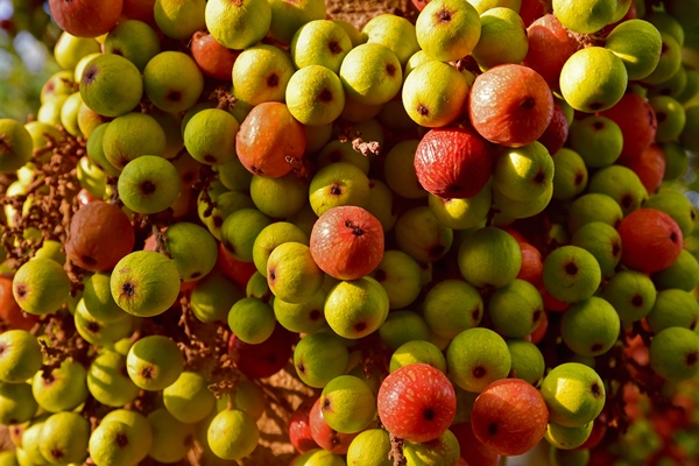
The depth of the large red fig at (510, 105) is 407 millimetres.
Along the camera's viewing axis, the small green fruit at (145, 283) is 427 millimetres out.
The distance between the lens and the surface at (535, 120) is 415 millimetres.
The distance separating the large red fig at (510, 105) and the small green fruit at (145, 283) is roughly 172 millimetres.
